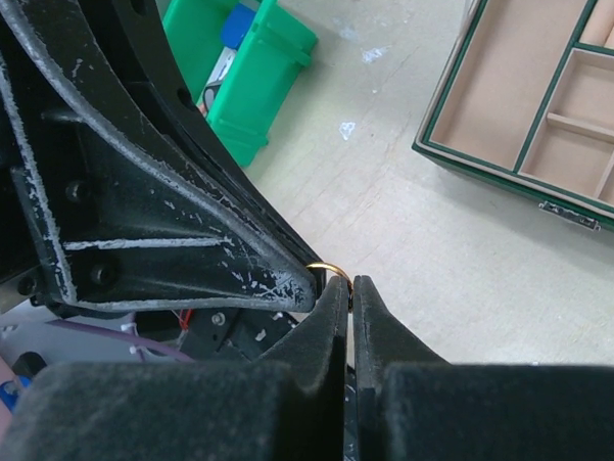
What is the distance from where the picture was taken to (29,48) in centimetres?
11.9

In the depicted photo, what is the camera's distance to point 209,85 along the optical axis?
17.57 inches

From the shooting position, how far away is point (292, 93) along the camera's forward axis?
1.463 feet

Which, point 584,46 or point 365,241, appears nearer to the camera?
point 584,46

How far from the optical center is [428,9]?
36.9 cm

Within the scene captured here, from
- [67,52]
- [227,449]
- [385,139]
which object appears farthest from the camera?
[385,139]

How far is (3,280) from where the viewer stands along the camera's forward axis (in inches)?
5.57

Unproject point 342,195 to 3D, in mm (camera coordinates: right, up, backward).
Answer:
(34, 32, -407)

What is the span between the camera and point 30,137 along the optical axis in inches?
5.18

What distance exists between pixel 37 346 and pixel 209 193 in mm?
646

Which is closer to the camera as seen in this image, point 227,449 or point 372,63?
point 227,449

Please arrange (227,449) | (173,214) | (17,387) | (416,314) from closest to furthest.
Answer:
(227,449), (173,214), (416,314), (17,387)

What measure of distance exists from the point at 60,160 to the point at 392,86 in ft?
0.998

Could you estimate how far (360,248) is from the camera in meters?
0.394

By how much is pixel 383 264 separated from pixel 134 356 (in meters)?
0.333

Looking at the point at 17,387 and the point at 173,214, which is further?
the point at 17,387

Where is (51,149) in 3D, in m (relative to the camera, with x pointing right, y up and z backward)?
(-0.074, 0.023, -0.138)

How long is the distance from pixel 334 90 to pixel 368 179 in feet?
0.308

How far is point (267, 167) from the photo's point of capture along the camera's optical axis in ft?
1.506

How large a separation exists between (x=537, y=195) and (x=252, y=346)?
1.001ft

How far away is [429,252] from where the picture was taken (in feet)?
1.171

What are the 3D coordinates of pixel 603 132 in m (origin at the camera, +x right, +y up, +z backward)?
(0.174, 0.058, -0.243)

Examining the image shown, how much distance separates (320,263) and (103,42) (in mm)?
96
